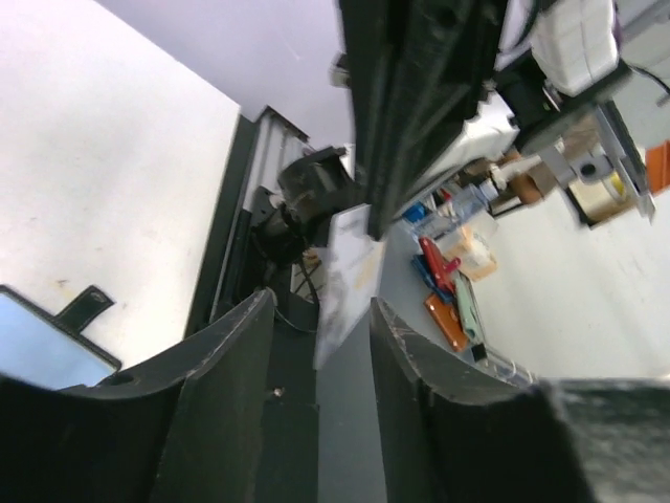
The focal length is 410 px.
I'd like to know which is nearer the camera: the point at (361, 235) or the point at (580, 69). Answer in JSON.
Answer:
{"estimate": "point at (361, 235)"}
Find the depth of the point at (474, 107). (Unit: millimeters) Answer in JSON.
Answer:
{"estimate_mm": 189}
Between the point at (38, 23) and the point at (641, 121), which is nearer the lens? Answer in JSON.
Answer:
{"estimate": "point at (38, 23)"}
I wonder if the point at (443, 198) is further away from the camera than the point at (286, 377). Answer in JSON.
Answer:
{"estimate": true}
Work out how far the point at (286, 377) is from the point at (361, 235). (Unit: millimeters) Answer in JSON.
Answer:
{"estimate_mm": 310}
